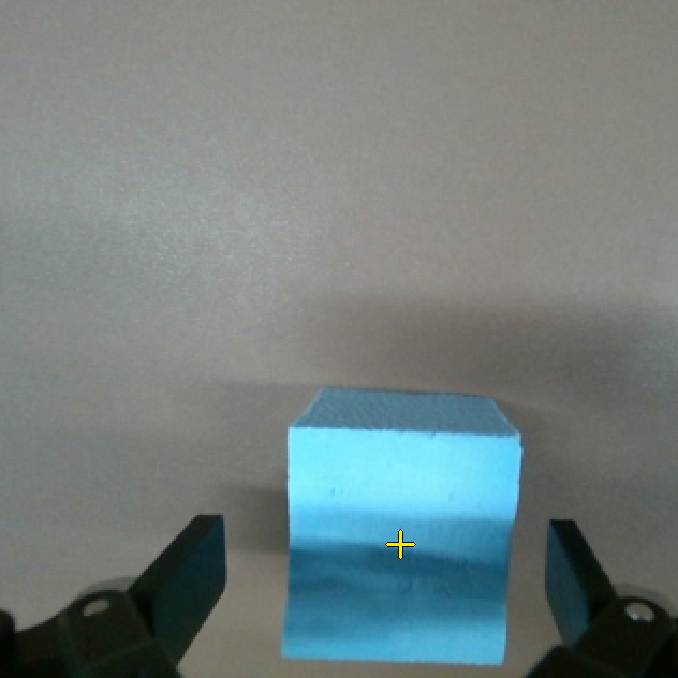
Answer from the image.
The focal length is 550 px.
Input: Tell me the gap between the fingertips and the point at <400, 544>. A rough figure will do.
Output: Looks like 4 cm.
